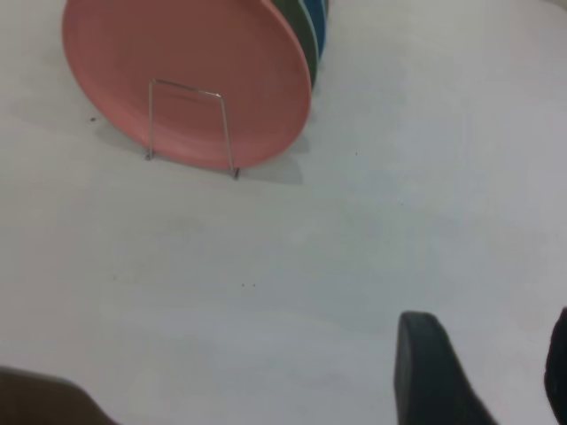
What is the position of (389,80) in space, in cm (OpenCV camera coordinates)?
(12.0, -14.9, 58.8)

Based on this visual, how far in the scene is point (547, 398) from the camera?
0.424 meters

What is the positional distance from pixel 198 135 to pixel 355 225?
170mm

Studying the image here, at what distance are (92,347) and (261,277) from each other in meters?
0.142

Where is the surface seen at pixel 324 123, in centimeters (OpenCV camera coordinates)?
(4.7, -9.5, 54.9)

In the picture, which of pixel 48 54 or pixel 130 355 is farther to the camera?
pixel 48 54

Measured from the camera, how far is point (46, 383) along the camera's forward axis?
0.397 m

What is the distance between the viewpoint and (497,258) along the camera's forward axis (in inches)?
19.12

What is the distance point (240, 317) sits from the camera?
436mm

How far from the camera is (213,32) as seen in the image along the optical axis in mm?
433

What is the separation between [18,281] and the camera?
435mm

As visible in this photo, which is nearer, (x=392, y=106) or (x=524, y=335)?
(x=524, y=335)

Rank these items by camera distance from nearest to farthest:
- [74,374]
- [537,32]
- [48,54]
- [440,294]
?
1. [74,374]
2. [440,294]
3. [48,54]
4. [537,32]

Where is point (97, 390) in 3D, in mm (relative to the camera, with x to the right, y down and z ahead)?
(-132, 127, 398)

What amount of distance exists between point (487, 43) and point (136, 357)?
51.5 centimetres

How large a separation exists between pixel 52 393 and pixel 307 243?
0.758 ft

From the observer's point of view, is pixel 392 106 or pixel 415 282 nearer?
pixel 415 282

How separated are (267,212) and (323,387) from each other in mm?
160

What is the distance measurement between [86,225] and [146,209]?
5.2 centimetres

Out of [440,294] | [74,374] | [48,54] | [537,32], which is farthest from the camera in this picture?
[537,32]

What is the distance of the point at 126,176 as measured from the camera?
494 millimetres

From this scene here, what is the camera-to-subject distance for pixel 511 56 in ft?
2.046

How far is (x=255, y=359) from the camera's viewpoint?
41.9cm
